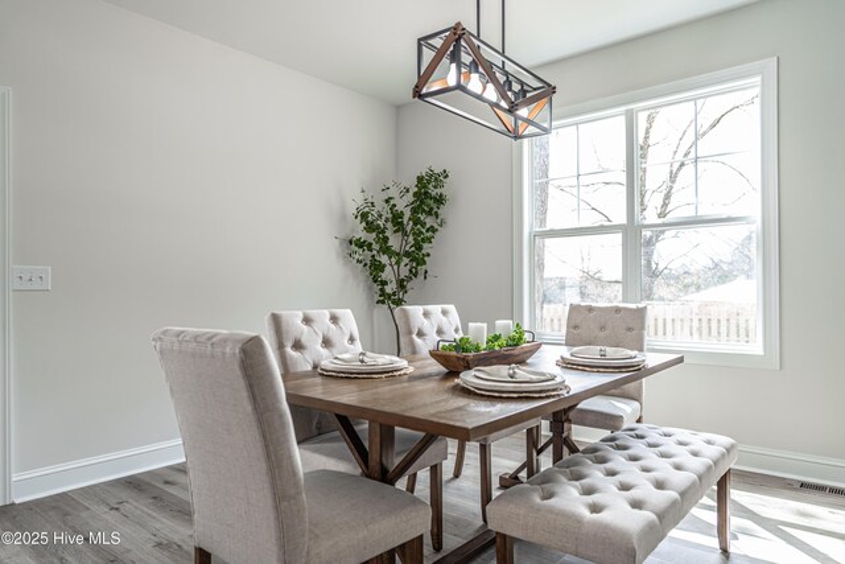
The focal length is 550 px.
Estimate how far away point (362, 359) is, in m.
2.080
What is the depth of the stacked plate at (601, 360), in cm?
213.1
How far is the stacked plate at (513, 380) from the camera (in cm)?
161.8
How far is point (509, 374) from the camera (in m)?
1.692
